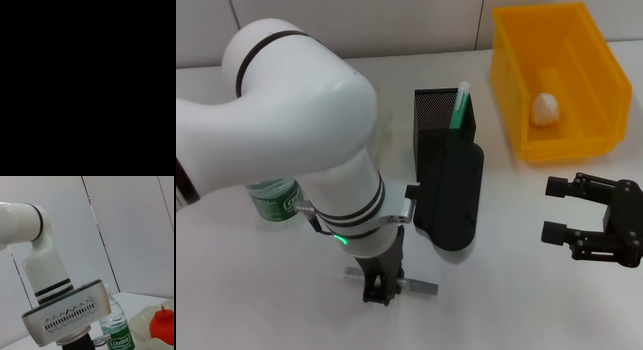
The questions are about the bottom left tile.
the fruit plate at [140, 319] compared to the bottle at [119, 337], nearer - the bottle
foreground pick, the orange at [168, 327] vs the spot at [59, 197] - the orange at [168, 327]
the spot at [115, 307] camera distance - 0.476 m
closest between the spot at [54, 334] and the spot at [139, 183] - the spot at [54, 334]
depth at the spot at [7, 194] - 0.878 m
